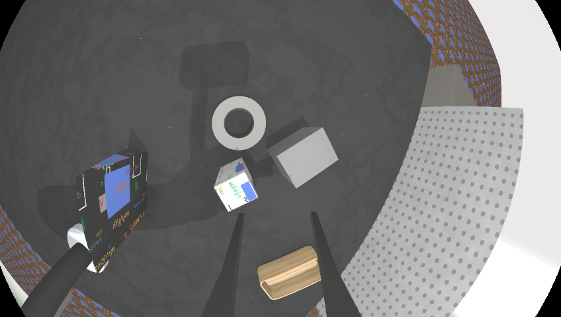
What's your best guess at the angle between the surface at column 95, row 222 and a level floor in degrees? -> 90
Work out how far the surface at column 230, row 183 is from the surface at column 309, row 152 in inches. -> 3.1
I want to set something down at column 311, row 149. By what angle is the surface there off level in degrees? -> 0
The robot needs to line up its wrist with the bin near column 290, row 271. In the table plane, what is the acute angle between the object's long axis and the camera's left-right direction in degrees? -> 20
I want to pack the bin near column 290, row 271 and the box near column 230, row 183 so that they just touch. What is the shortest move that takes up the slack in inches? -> 5.3
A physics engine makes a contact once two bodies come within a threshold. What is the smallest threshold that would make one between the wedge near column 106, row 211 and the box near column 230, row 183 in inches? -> 3.7
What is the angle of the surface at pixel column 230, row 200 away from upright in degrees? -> 90
